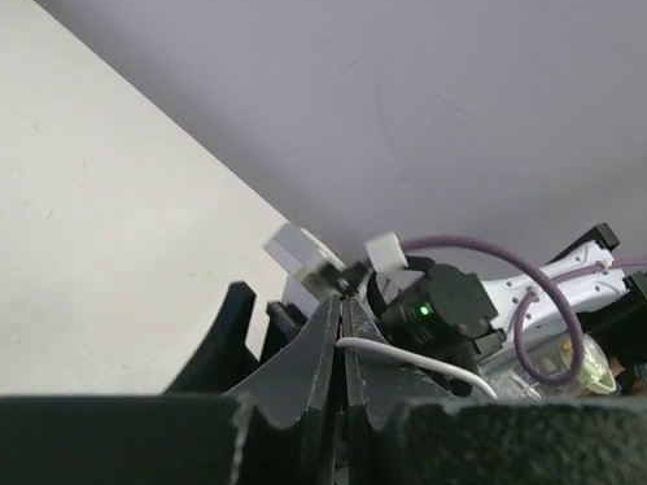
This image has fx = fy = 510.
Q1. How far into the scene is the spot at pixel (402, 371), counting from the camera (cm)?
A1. 8.9 centimeters, roughly.

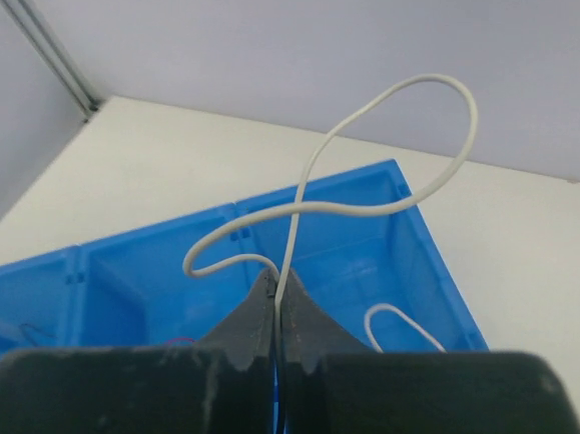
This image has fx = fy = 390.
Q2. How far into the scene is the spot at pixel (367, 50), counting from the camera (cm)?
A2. 42.2 centimeters, roughly.

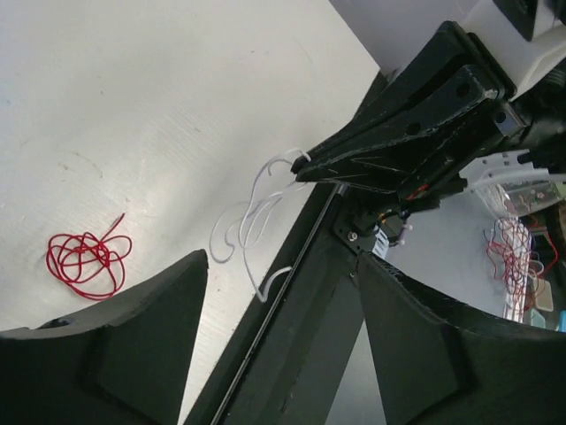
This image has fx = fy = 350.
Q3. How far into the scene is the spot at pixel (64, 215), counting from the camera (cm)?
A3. 30.7 centimeters, roughly.

